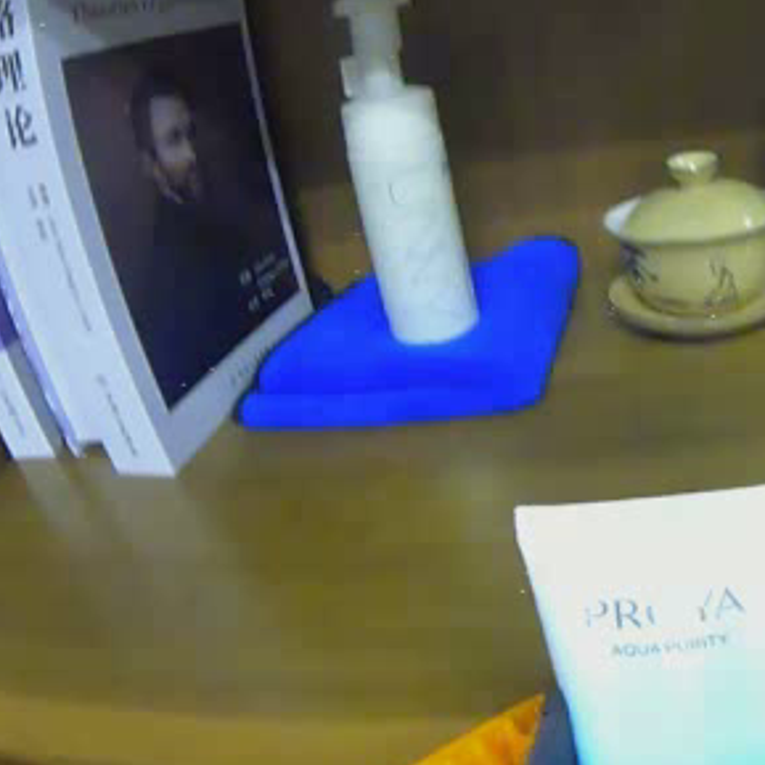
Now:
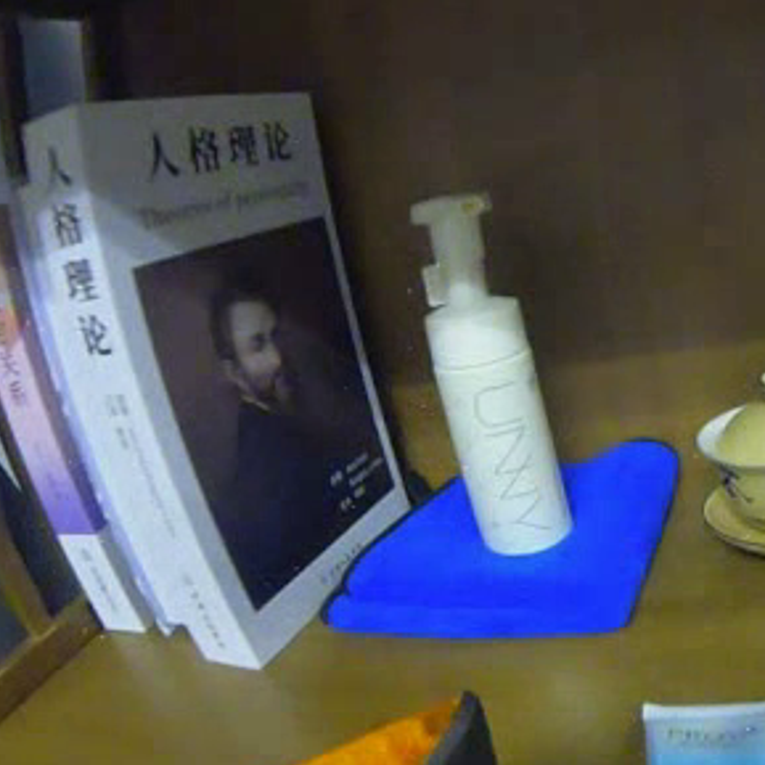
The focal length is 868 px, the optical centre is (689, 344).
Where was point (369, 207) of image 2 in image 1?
[283, 23]
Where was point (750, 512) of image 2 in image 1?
[654, 292]
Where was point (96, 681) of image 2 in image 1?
[6, 512]
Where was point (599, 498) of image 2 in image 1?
[505, 289]
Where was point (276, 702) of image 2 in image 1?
[188, 510]
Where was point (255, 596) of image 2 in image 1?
[168, 396]
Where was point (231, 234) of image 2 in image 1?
[154, 32]
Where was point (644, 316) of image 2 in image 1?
[550, 118]
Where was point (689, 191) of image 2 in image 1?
[594, 5]
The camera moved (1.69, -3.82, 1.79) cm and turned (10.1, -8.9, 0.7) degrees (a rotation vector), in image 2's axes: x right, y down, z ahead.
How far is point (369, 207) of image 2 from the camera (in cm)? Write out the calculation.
In image 1: (283, 23)
Lens distortion: too large to triangulate
Estimated depth ≈ 45.0 cm
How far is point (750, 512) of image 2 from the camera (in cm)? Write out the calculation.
In image 1: (654, 292)
Lens distortion: too large to triangulate
Estimated depth ≈ 36.6 cm
